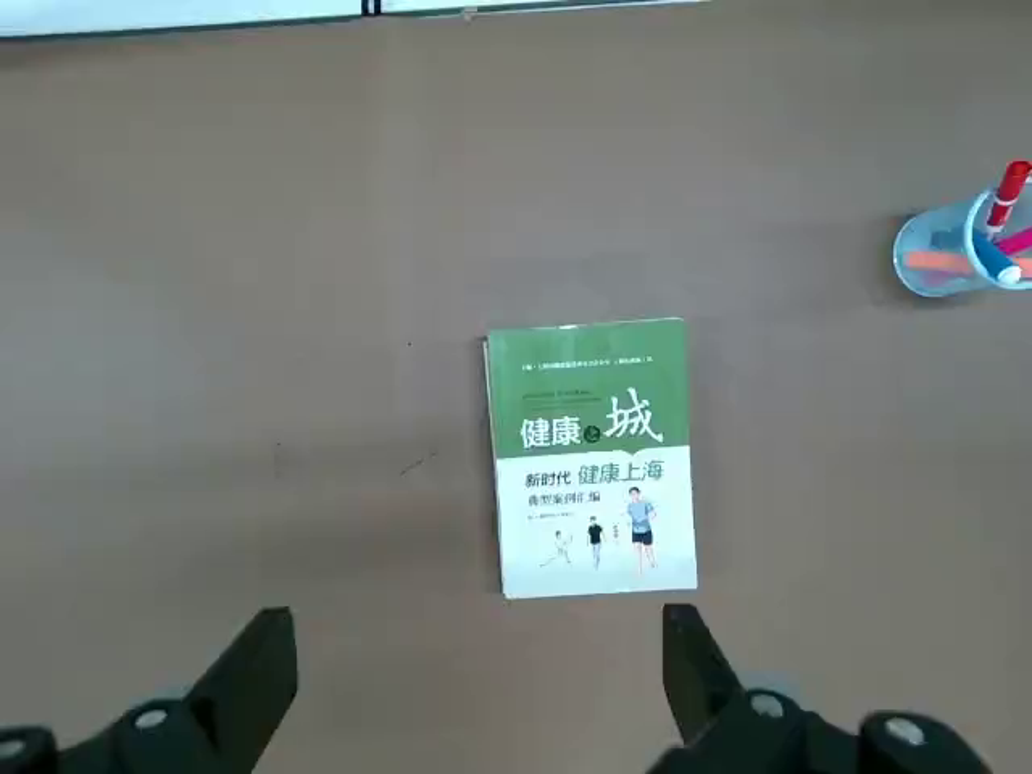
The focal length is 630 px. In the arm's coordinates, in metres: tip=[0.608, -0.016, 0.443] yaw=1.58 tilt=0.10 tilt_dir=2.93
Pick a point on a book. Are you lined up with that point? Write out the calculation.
Book: at (586, 399)
Spot straight below the gripper: (501, 442)
Gap right in the image ≈ 0.075 m
Gap up in the image ≈ 0.037 m
Image right, in the arm's axes = (cos(yaw), sin(yaw)) = (cos(1.58), sin(1.58)) = (-0.009, 1.000)
Image up, in the arm's axes = (-sin(yaw), cos(yaw)) = (-1.000, -0.009)
Move = gap right · image right + gap up · image up = 0.075 · (-0.009, 1.000) + 0.037 · (-1.000, -0.009) = (-0.038, 0.075) m
New position = tip + move = (0.608, -0.016) + (-0.038, 0.075) = (0.570, 0.059) m
Distance to move = √((-0.038)² + 0.075²) = 0.084 m
Lined up (within 0.02 m)? 0.084 ≥ 0.02, so no
